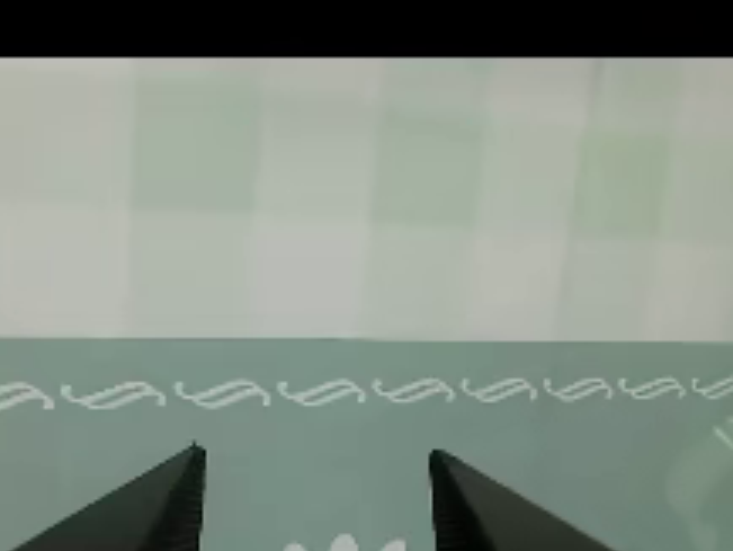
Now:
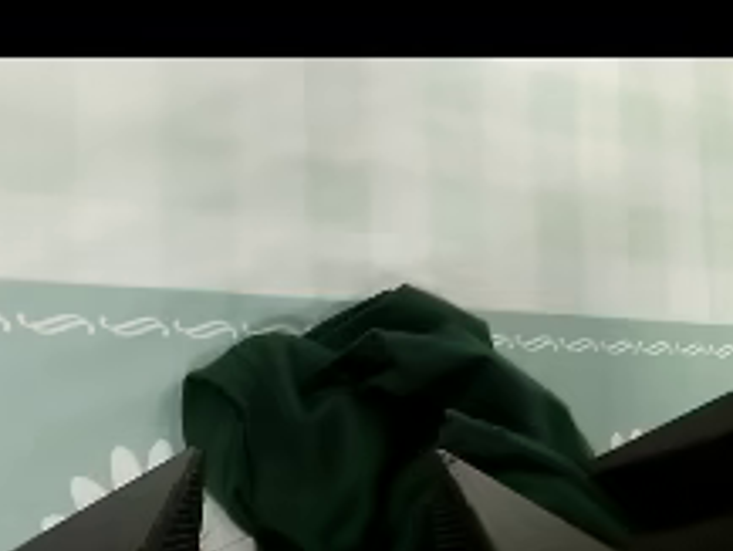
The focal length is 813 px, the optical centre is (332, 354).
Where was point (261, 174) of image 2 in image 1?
[513, 171]
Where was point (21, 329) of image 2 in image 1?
[178, 400]
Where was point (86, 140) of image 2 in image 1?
[277, 134]
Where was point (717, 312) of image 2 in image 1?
out of view
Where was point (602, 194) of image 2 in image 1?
out of view
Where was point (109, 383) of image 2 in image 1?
[288, 464]
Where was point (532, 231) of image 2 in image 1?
out of view
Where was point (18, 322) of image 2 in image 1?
[174, 393]
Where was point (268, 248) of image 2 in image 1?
[508, 278]
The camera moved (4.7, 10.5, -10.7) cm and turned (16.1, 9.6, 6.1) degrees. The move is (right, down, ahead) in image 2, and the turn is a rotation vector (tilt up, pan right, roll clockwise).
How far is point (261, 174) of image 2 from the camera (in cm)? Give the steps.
Match in image 1: (513, 171)
Lens distortion: small
Corrected for the turn = (513, 171) rotated by (-16.1, -9.6, -6.1) degrees = (363, 394)
Shift in y = 394 - 174 = 220 px
Pixels from centre = 394 - 354 = 40 px
Depth = (focal length * move down - pixels from centre * move ahead) / shift = (813 * 10.5 - 40 * (-10.7)) / 220 = (8536.5 - (-428)) / 220 = 8964.5 / 220 = 40.7 cm
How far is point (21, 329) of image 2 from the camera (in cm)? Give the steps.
Match in image 1: (178, 400)
Lens distortion: small
Corrected for the turn = (178, 400) rotated by (-16.1, -9.6, -6.1) degrees = (35, 674)
Shift in y = 674 - 329 = 345 px
Pixels from centre = 674 - 354 = 320 px
Depth = (focal length * move down - pixels from centre * move ahead) / shift = (813 * 10.5 - 320 * (-10.7)) / 345 = (8536.5 - (-3424)) / 345 = 11960.5 / 345 = 34.7 cm
